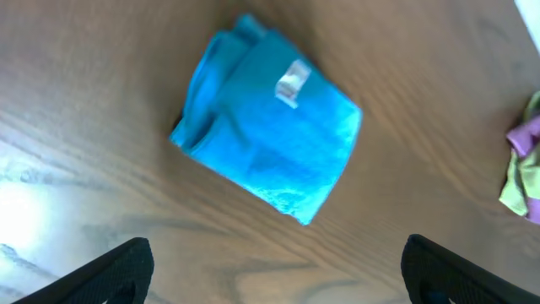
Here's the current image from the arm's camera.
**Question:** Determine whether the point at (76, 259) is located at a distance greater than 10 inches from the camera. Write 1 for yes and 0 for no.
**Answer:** 0

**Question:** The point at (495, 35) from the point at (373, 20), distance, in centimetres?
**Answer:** 29 centimetres

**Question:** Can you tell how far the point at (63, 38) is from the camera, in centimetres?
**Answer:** 18 centimetres

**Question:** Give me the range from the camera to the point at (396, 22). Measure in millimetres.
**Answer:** 327 millimetres

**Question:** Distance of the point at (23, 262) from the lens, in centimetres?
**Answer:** 18 centimetres

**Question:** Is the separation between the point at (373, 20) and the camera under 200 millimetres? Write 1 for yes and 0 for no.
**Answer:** 0

